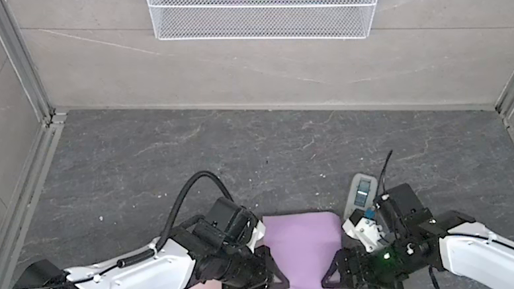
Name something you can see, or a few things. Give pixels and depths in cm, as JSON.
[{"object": "white wire mesh basket", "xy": [186, 3], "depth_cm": 95.2}]
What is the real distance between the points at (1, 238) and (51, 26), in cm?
48.2
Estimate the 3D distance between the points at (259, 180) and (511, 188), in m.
0.567
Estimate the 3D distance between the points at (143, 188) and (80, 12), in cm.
40.7
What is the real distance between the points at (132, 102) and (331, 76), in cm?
51.6
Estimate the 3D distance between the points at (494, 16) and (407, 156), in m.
0.361
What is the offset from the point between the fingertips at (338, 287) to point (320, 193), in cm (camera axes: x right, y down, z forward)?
-0.4, -15.1, 20.2
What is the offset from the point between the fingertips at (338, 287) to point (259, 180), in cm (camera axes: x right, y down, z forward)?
-13.9, -17.7, 22.5
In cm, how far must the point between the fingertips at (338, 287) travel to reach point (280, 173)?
32.0
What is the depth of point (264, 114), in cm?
122.0
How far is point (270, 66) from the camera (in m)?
1.166
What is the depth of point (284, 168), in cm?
111.3
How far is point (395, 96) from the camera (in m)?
1.242
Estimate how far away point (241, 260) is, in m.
0.765
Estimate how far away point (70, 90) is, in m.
1.216
